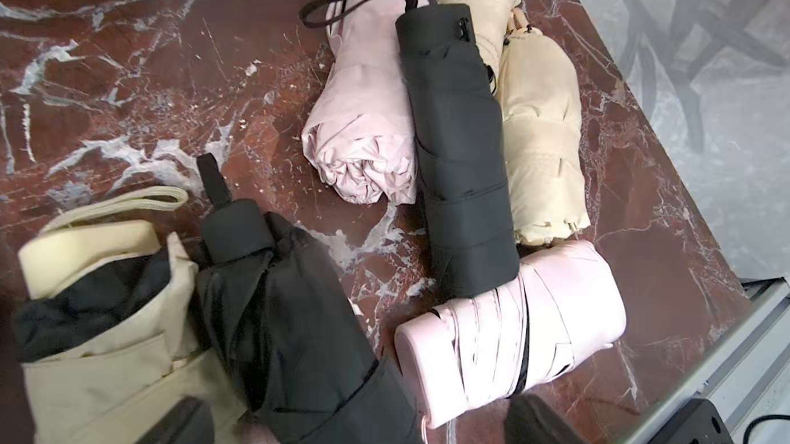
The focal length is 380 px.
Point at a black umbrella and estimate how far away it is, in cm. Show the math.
Pixel: (328, 396)
Opposite edges: (247, 400), (361, 331)
Size in the image = √((361 - 247)² + (400 - 331)²) = 133 px
Real size ≈ 5.4 cm
Depth = focal length · real size / size in the image = 380 · 5.4 / 133 = 15.4 cm
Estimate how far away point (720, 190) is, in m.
0.44
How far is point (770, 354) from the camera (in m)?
0.36
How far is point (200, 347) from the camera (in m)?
0.17
